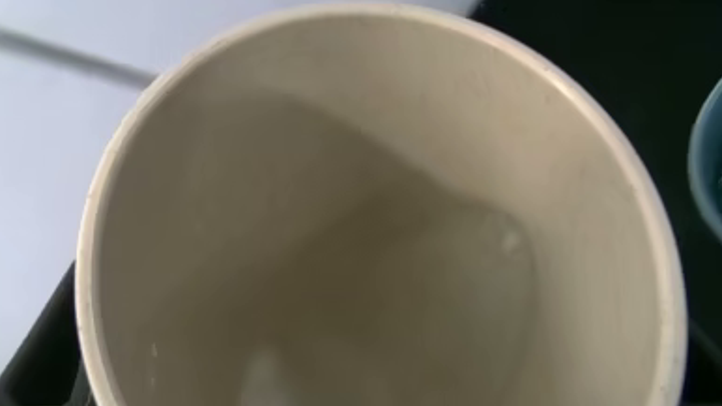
1. Pixel x=19, y=201 — depth?
A) 0.276 meters
B) 0.196 meters
A
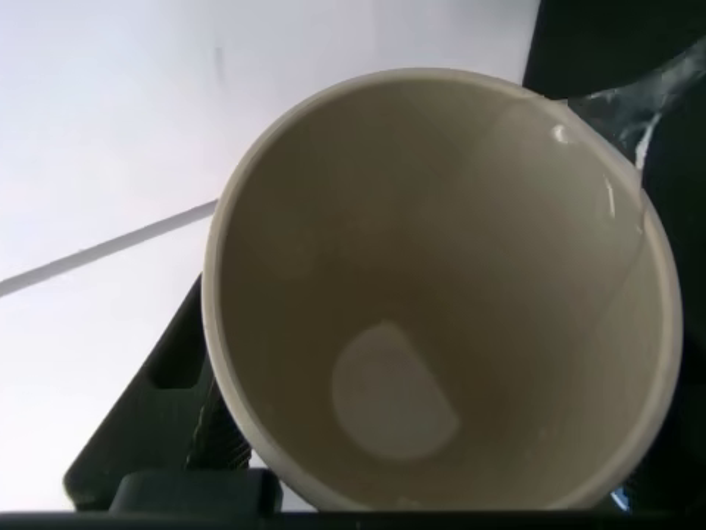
2. Pixel x=322, y=53 — depth?
A) 0.051 meters
B) 0.546 meters
C) 0.248 meters
D) 0.113 meters
C
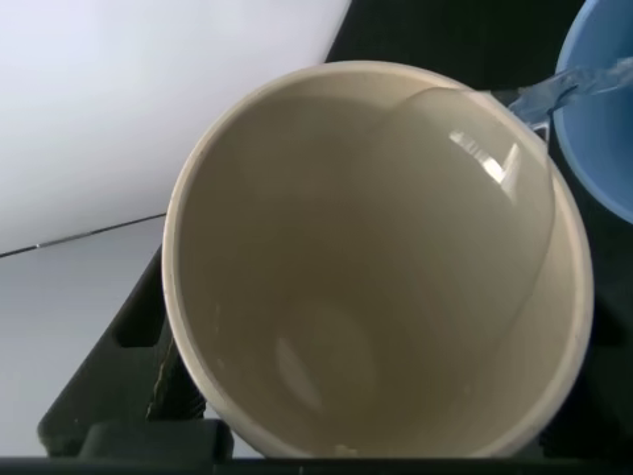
3. Pixel x=25, y=20 — depth?
A) 0.136 meters
B) 0.086 meters
C) 0.217 meters
C
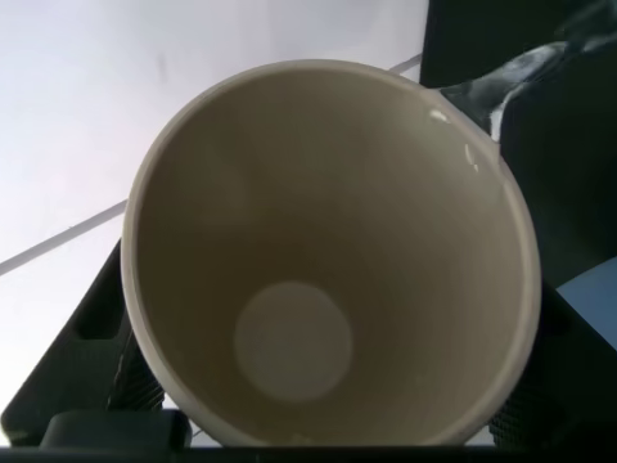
4. Pixel x=89, y=129 — depth?
A) 0.427 meters
B) 0.249 meters
B
